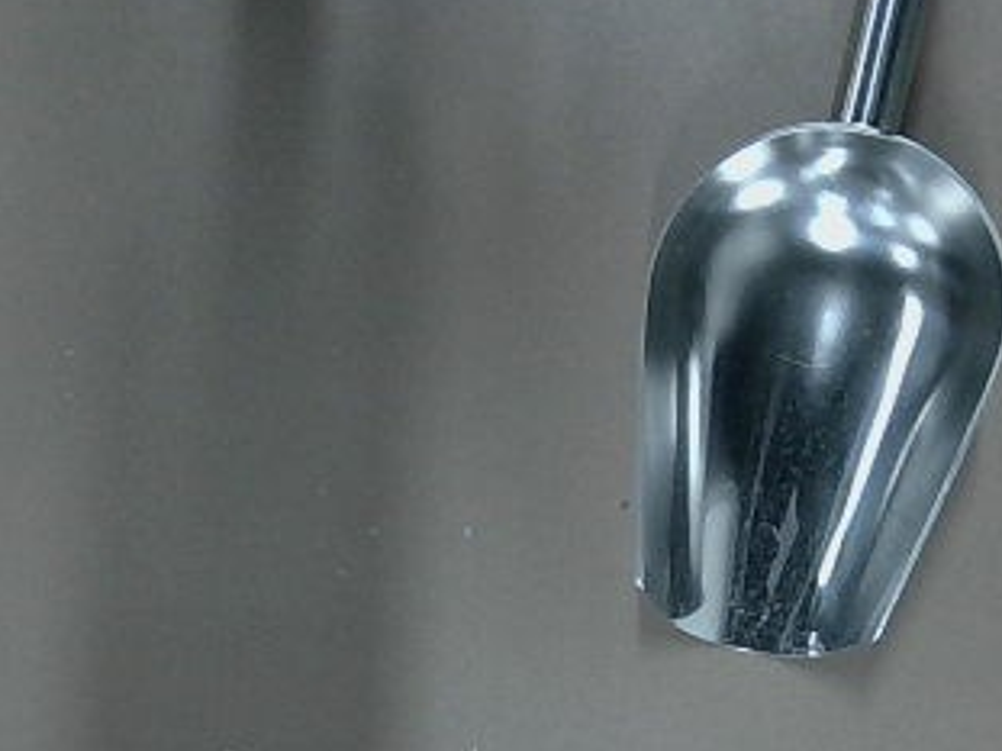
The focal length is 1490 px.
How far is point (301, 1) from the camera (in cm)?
43.7
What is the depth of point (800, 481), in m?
0.417
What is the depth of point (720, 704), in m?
0.435
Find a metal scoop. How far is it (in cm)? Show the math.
Pixel: (829, 311)
Opposite edges: (685, 202), (990, 219)
Apparent size = √((990 − 685)² + (219 − 202)²) = 305 px
Real size ≈ 8.2 cm
Distance = focal length × real size / apparent size = 1490 × 8.2 / 305 = 40.1 cm
